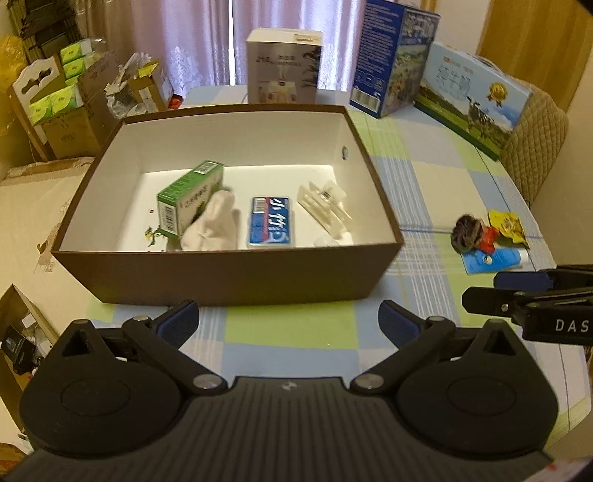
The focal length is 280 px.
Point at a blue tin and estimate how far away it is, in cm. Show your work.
Pixel: (271, 221)
Edges: (249, 221), (289, 221)
Size in pixels = 289 - 249 = 40 px
Actual size ≈ 4.8 cm
Depth = focal length · actual size / size in pixels = 280 · 4.8 / 40 = 33.6 cm
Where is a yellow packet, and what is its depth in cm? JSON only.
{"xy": [508, 224], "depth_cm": 37.8}
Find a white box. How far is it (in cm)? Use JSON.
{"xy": [284, 67], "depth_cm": 41.6}
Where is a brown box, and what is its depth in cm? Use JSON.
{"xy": [230, 276], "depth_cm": 23.9}
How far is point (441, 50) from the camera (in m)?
0.471
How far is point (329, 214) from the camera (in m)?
0.355
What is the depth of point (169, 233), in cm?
30.7
